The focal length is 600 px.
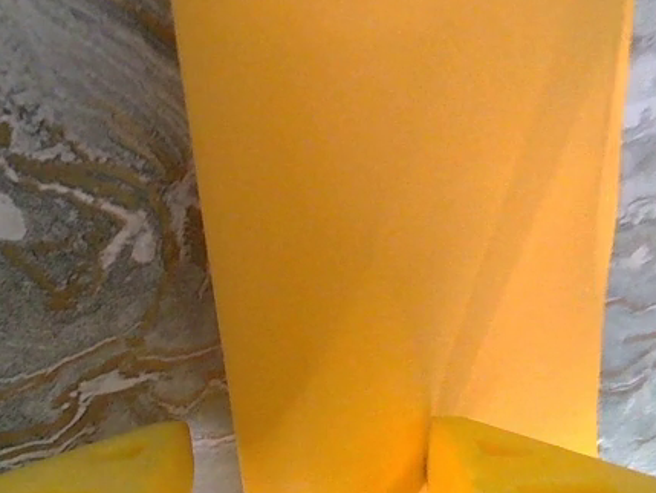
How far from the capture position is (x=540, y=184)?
0.101m

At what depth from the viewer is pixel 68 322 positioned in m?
0.086

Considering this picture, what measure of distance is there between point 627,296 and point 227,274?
0.102 meters

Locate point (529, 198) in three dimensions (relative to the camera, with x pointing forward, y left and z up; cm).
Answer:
(10.1, -3.3, 0.8)

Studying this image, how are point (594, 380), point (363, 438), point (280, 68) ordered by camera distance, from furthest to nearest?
point (594, 380)
point (363, 438)
point (280, 68)

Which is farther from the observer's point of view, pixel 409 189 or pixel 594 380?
pixel 594 380

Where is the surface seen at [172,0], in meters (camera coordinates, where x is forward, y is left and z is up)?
(0.075, 0.020, 0.032)

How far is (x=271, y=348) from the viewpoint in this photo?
0.284 ft

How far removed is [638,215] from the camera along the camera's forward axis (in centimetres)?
13.6

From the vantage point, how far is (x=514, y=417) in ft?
0.380

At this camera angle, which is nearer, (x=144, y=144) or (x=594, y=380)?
(x=144, y=144)

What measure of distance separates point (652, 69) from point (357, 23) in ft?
0.268

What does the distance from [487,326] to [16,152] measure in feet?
0.256

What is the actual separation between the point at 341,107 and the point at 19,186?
4.4 centimetres

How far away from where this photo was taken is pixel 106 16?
7.7 centimetres

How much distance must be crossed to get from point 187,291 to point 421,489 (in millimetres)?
52

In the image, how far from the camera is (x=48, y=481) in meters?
0.071

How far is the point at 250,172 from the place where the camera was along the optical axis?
0.079 m

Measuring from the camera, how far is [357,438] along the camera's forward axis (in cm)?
9.6

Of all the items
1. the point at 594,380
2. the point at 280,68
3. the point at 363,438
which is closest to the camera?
the point at 280,68

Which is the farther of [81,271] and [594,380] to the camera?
[594,380]

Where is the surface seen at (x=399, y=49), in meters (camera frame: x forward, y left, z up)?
(0.080, -0.010, 0.026)

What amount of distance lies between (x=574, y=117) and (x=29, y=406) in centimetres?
9.7
